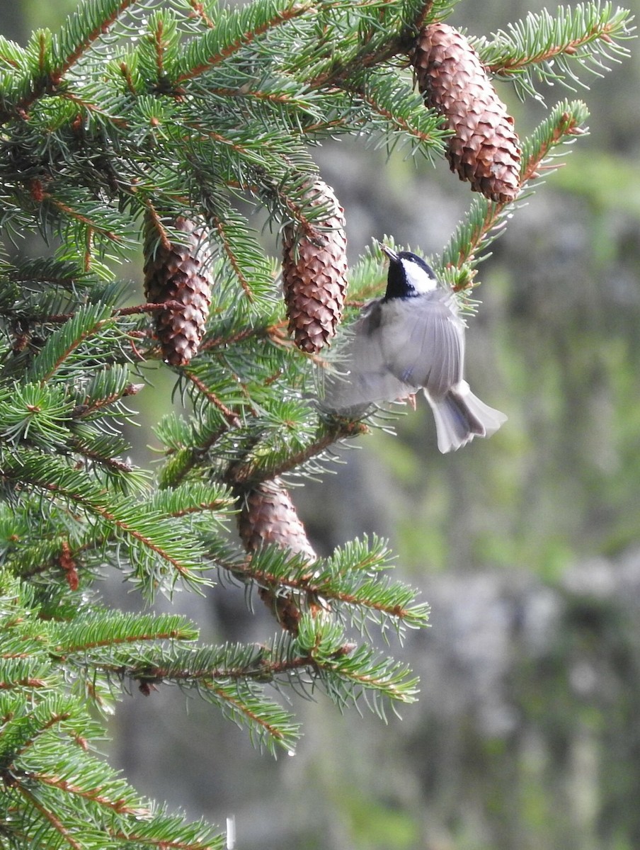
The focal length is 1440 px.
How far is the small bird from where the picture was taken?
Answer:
716 millimeters
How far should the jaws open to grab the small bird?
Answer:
78 millimeters
